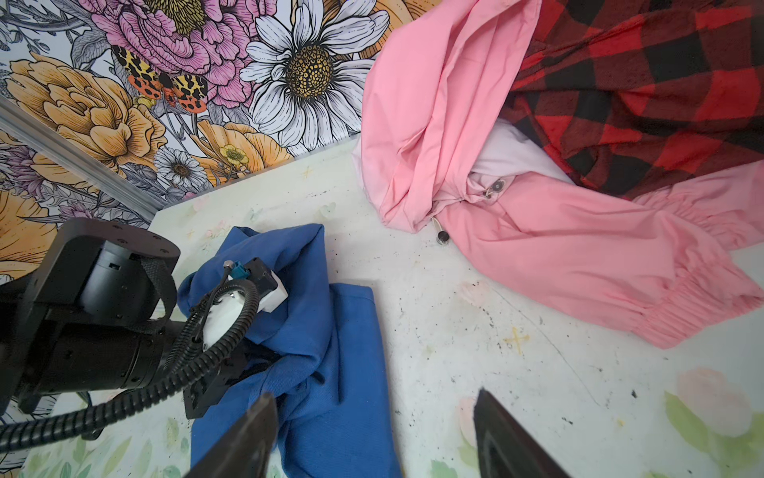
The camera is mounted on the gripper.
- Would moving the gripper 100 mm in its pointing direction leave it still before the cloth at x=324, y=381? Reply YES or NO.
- YES.
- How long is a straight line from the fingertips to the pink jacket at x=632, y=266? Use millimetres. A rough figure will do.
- roughly 248 mm
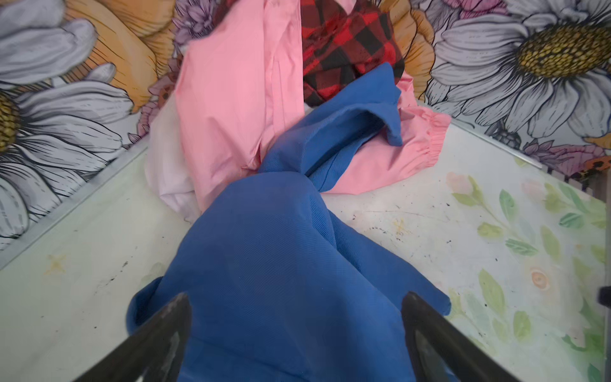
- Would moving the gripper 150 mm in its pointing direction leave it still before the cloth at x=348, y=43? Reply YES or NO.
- YES.
